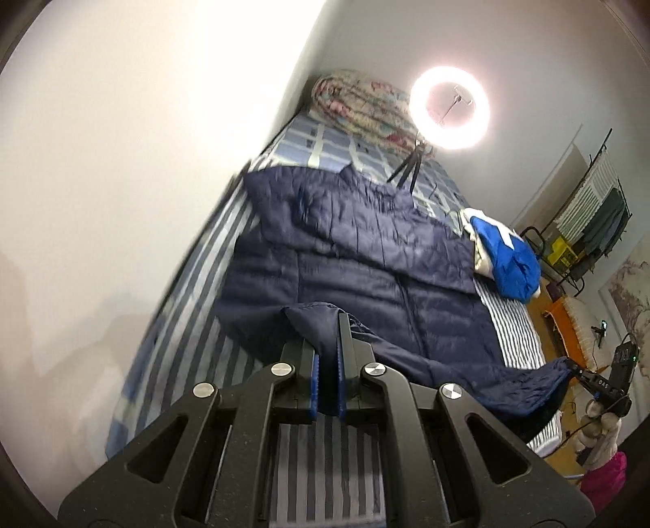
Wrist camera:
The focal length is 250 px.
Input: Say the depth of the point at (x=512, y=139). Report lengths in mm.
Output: 1417 millimeters
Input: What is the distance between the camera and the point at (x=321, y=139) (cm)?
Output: 91.4 centimeters
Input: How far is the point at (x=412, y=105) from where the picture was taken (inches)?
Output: 24.0 inches
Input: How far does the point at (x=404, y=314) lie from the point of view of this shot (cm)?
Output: 37.8 centimeters
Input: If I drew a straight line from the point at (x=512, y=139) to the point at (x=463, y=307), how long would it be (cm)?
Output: 183.7 centimeters
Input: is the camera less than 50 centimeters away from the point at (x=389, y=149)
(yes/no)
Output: no
